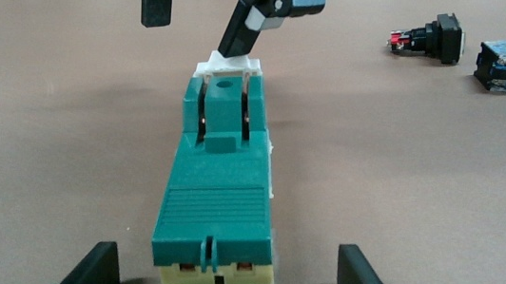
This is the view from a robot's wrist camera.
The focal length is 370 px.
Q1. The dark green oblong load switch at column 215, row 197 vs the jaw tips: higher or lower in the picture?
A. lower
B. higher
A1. B.

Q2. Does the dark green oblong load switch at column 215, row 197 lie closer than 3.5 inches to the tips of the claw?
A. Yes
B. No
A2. A.

